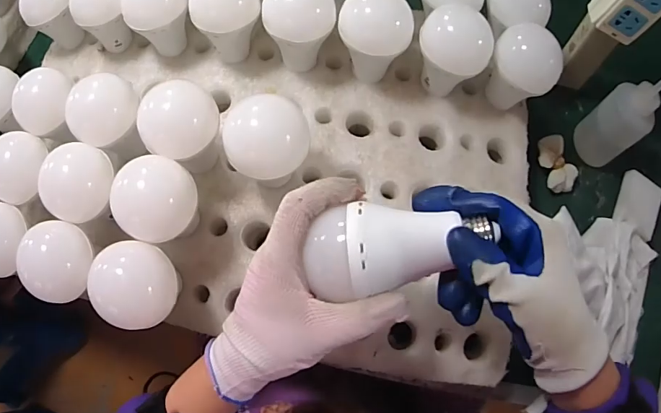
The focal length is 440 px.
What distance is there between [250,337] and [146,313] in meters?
0.090

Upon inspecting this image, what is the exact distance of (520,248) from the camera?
25.0 centimetres

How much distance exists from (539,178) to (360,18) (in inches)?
10.73

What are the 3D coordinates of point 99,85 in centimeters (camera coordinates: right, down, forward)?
(-19.1, -10.1, 32.4)

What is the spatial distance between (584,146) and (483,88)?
6.73 inches

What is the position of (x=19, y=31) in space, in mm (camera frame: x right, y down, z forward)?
(-444, -252, 488)

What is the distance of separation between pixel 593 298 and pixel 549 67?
0.235m

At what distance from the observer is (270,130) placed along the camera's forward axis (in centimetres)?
31.5

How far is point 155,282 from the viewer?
28.8cm

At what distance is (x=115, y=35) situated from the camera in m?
0.413

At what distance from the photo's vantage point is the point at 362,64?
0.408 m

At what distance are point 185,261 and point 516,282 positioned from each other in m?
0.266

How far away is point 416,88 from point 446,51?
77 mm

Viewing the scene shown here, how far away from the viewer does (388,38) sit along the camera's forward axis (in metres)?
0.353

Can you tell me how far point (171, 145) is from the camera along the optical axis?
1.047 ft

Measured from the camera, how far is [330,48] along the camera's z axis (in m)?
0.438

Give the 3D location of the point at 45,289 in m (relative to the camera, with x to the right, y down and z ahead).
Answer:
(-0.212, 0.068, 0.282)

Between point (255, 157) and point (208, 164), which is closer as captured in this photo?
point (255, 157)

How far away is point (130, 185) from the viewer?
29.7 cm
